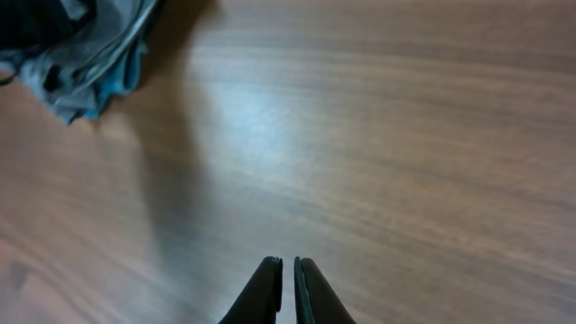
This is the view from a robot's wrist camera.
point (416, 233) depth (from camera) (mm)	269
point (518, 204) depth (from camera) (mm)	242
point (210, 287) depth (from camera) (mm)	347
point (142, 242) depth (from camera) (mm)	394
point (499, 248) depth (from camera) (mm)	244
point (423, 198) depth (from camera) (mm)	270
